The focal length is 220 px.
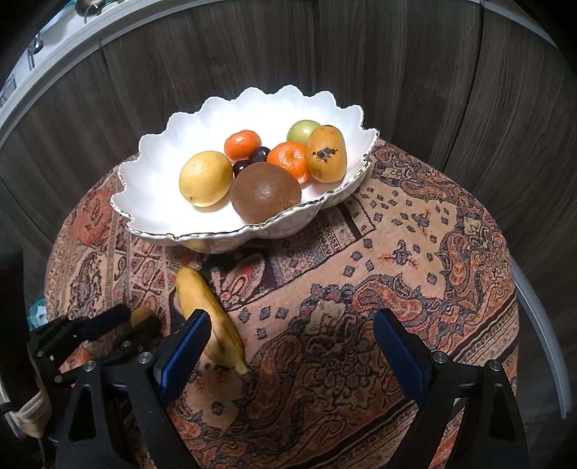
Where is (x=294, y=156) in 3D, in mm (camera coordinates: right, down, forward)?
(2, -88, 202)

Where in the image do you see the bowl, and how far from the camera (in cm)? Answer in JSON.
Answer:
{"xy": [162, 202], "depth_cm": 21.6}

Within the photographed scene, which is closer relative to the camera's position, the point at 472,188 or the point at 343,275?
the point at 343,275

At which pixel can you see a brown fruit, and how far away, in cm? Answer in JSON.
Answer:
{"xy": [265, 193], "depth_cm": 16.5}

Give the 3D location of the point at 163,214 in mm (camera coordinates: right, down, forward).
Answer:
(-135, -36, 204)

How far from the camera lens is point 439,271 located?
167mm

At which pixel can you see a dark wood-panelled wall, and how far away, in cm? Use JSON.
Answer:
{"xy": [397, 72], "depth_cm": 24.4}

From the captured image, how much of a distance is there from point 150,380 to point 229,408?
95 millimetres

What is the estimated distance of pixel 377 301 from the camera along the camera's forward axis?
161 mm

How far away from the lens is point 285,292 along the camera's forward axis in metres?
0.17

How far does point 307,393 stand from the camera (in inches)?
5.10

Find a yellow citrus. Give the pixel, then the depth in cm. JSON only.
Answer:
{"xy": [206, 179], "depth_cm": 18.8}

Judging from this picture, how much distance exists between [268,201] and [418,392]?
0.15 metres

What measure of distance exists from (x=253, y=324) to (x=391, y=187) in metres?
0.20

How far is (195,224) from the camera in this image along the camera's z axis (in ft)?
0.69

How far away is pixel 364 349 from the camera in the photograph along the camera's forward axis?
0.469 feet

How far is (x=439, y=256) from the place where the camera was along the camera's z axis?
17.6 cm

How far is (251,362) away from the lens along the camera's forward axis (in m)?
0.14

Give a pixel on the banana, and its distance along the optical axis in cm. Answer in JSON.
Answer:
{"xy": [221, 334], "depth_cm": 13.5}

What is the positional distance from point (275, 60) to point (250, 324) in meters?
0.53

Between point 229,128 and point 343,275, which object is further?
point 229,128

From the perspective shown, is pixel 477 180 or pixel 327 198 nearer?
pixel 327 198
